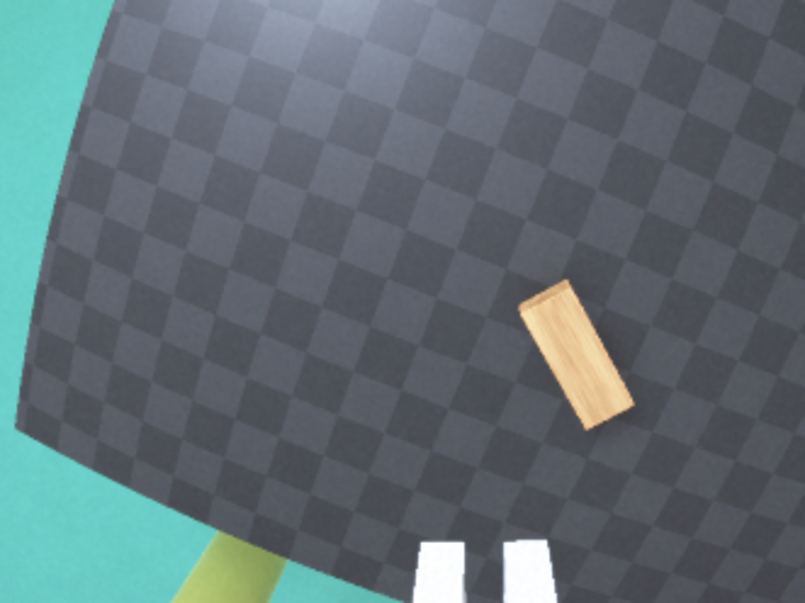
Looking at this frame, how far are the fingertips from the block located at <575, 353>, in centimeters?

28.8cm

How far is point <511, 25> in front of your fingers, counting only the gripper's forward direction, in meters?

0.302m

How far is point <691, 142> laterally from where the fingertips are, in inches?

right: 4.9in

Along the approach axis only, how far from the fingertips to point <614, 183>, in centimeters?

30.2cm

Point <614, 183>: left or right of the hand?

right

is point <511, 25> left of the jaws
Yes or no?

no

